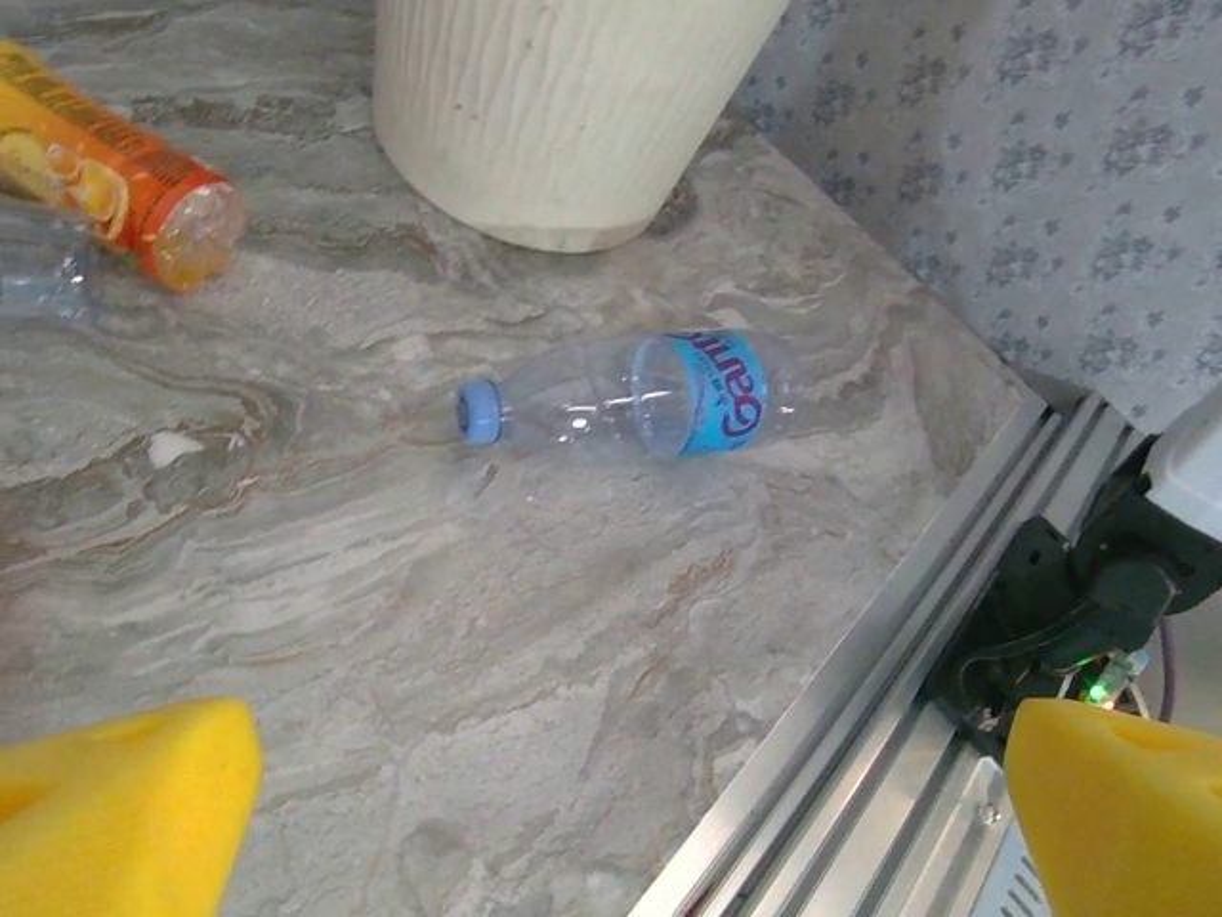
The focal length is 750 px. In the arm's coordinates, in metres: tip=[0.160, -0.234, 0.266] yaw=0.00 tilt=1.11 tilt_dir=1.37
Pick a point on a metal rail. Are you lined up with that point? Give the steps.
Metal rail: at (898, 688)
Where the gripper would land, going straight down: (388, 911)
Offset right in the image: about 0.267 m
Offset up in the image: about 0.120 m
Image right, in the arm's axes = (cos(yaw), sin(yaw)) = (cos(0.00), sin(0.00)) = (1.000, 0.000)
Image up, in the arm's axes = (-sin(yaw), cos(yaw)) = (0.000, 1.000)
Move = offset right * image right + offset up * image up = 0.267 * (1.000, 0.000) + 0.120 * (0.000, 1.000) = (0.267, 0.120) m
Goal = tip + move = (0.160, -0.234) + (0.267, 0.120) = (0.427, -0.114) m
Distance to move = sqrt(0.267^2 + 0.120^2) = 0.293 m
Lined up (within 0.02 m)? 0.293 >= 0.02, so no
